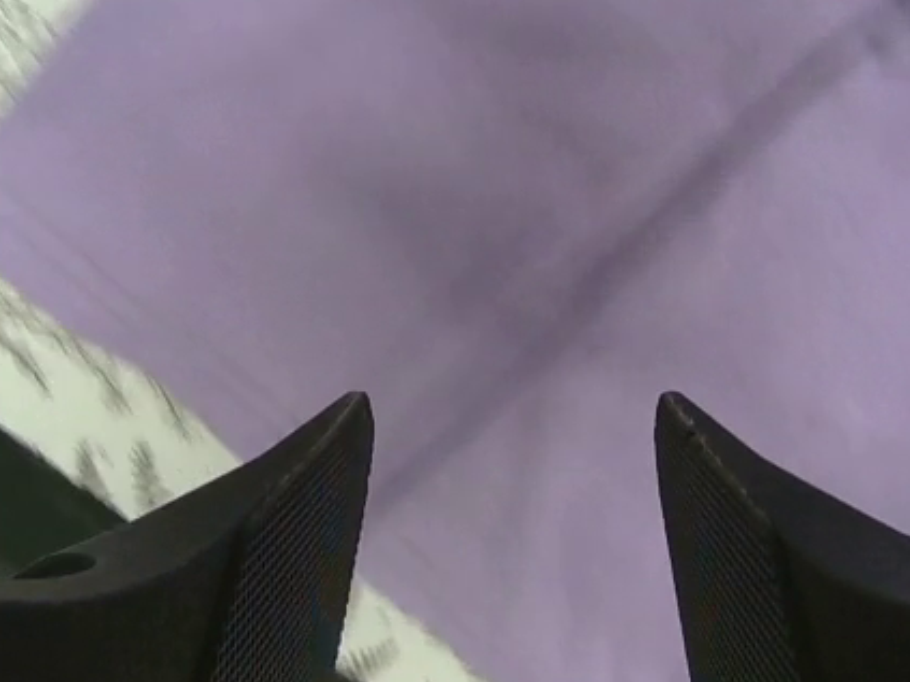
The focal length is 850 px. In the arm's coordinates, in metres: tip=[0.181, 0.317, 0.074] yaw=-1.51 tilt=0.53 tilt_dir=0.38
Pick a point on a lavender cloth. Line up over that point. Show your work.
Lavender cloth: pixel (510, 106)
Spot straight below the gripper: (559, 294)
Gap right in the image ≈ -0.011 m
Gap up in the image ≈ 0.045 m
Image right, in the arm's axes = (cos(yaw), sin(yaw)) = (cos(-1.51), sin(-1.51)) = (0.061, -0.998)
Image up, in the arm's axes = (-sin(yaw), cos(yaw)) = (0.998, 0.061)
Move = gap right × image right + gap up × image up = -0.011 × (0.061, -0.998) + 0.045 × (0.998, 0.061) = (0.044, 0.014) m
Goal = tip + move = (0.181, 0.317) + (0.044, 0.014) = (0.225, 0.331) m
Distance to move = √(0.044² + 0.014²) = 0.046 m
Lined up to begin with (within 0.02 m)? 0.046 ≥ 0.02, so no
